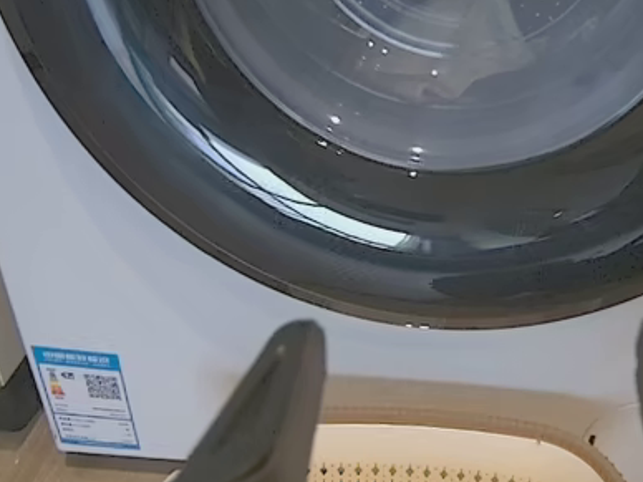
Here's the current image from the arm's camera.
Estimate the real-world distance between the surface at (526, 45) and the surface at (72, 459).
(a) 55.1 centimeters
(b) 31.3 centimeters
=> a
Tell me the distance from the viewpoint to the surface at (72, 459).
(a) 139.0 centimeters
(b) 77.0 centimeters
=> b
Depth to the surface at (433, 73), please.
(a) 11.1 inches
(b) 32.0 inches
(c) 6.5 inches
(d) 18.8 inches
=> d
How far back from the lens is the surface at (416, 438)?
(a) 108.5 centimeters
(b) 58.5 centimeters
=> b
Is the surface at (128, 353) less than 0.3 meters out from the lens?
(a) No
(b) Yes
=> a
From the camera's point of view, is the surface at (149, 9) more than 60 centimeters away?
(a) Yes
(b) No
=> b
